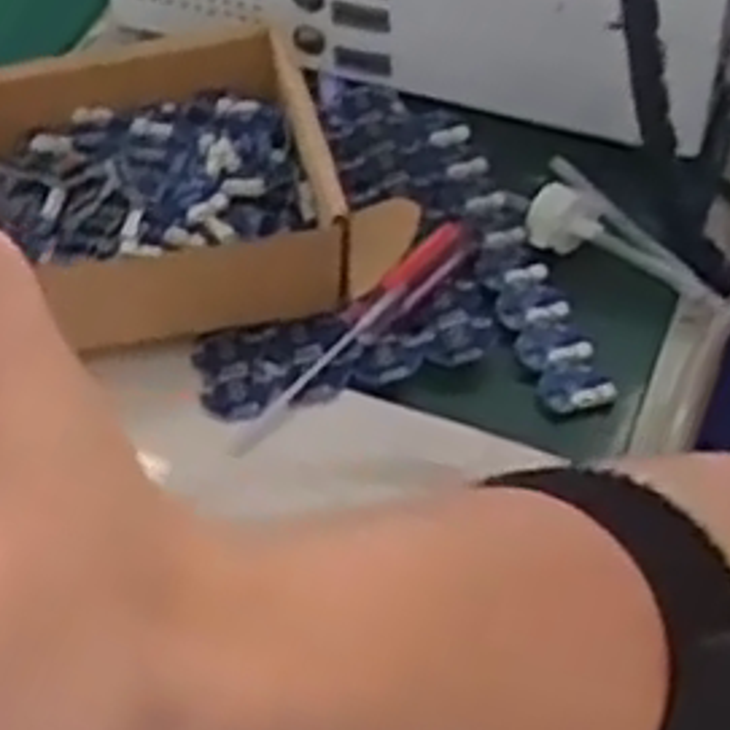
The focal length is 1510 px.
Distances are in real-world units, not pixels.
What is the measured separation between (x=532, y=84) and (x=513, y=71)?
0.036ft

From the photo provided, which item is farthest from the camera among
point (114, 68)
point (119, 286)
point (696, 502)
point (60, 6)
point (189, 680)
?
point (60, 6)

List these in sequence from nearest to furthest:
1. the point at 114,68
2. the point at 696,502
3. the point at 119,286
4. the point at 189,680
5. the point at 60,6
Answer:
the point at 189,680, the point at 696,502, the point at 119,286, the point at 114,68, the point at 60,6

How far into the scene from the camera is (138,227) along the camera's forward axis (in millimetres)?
613

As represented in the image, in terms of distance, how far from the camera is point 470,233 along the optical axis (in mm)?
652

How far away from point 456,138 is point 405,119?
0.093 ft

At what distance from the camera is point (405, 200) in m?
0.649

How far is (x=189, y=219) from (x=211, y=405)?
0.255ft

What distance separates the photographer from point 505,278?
0.640 meters

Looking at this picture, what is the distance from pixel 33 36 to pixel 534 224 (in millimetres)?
855

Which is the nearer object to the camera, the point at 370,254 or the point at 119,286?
the point at 119,286

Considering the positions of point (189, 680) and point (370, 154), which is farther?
point (370, 154)

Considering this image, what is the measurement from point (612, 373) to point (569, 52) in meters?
0.159

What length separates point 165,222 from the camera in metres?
0.616

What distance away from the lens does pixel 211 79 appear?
2.196 ft

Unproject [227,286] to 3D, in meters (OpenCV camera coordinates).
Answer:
(-0.055, -0.031, 0.597)

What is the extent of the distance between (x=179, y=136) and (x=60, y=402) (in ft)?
1.481

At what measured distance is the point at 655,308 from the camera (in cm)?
63.2

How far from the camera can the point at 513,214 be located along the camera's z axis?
66.6 centimetres

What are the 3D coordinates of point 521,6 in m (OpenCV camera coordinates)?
(0.070, -0.160, 0.668)

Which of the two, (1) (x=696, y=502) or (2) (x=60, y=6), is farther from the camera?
(2) (x=60, y=6)

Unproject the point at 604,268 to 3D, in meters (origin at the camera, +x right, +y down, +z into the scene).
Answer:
(0.101, -0.042, 0.649)

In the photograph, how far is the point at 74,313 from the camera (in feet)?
1.948
